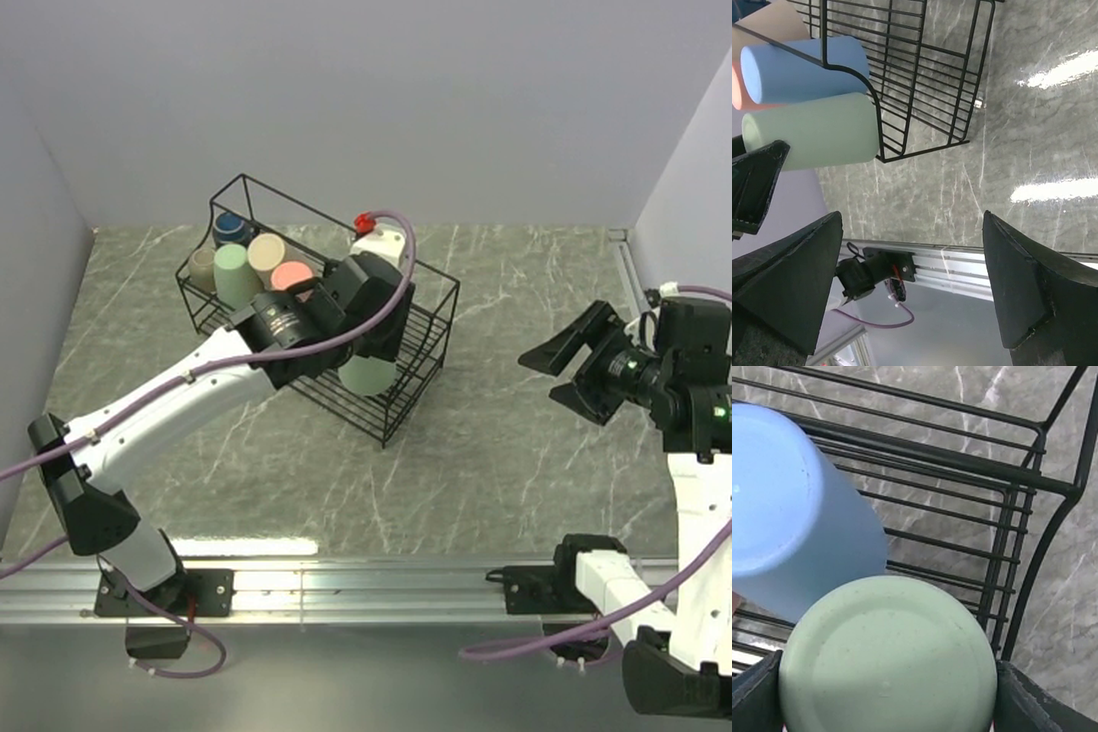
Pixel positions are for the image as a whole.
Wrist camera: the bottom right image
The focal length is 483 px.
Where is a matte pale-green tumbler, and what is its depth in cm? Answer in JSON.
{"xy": [889, 721], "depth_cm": 12.8}
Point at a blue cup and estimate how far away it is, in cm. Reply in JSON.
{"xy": [749, 499], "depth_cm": 15.9}
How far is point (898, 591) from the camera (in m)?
0.132
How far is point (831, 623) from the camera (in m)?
0.130
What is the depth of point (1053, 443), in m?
0.440
